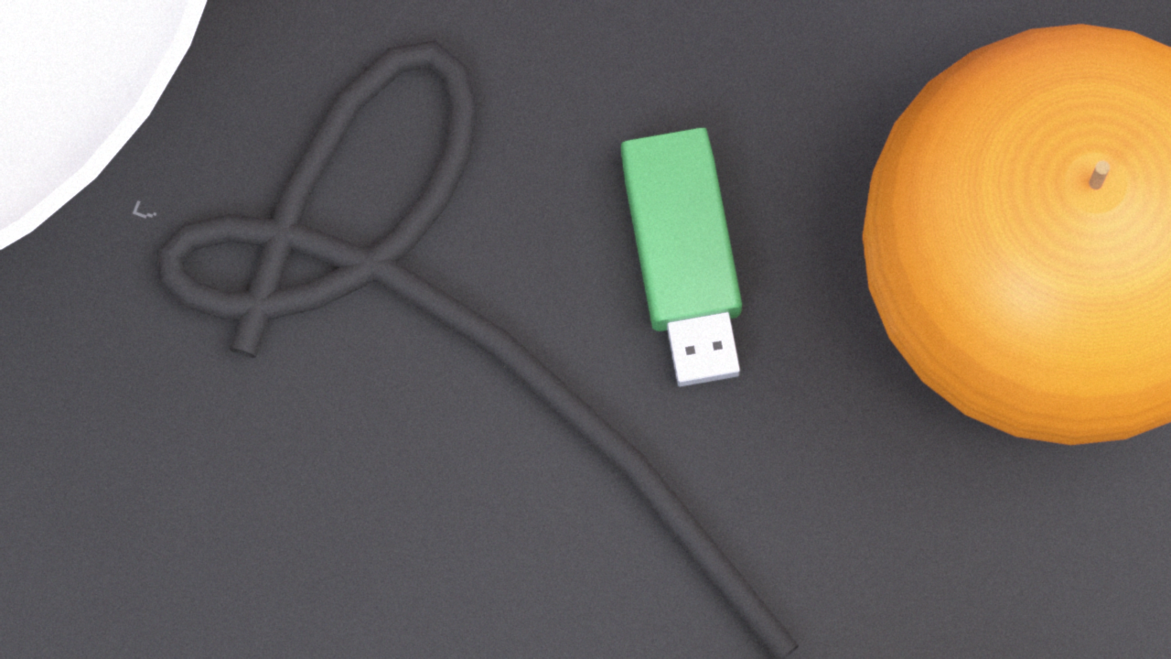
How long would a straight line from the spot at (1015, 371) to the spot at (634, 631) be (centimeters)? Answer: Best guess: 9.6 cm.
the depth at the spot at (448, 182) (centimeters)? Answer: It's about 76.5 cm away.
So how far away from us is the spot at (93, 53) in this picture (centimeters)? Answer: I'd estimate 76.0 cm.
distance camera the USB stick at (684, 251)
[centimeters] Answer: Looks like 75.7 cm.
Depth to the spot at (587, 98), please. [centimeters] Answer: It's 77.4 cm away.
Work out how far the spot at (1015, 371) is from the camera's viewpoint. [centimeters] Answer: It's 70.4 cm away.
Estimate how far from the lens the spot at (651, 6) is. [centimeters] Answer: Approximately 77.8 cm.
